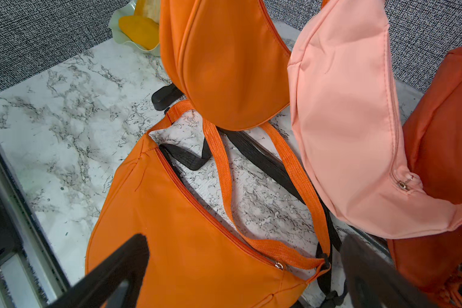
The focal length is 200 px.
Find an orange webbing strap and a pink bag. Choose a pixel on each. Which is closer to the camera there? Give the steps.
Orange webbing strap: at (270, 247), depth ≈ 30.0 cm
Pink bag: at (342, 91), depth ≈ 21.4 cm
Compare the depths: 21.4 < 30.0
Closer: pink bag
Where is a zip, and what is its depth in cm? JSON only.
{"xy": [250, 251], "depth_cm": 28.9}
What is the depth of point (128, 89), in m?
0.474
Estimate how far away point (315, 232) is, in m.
0.321
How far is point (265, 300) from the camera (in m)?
0.247
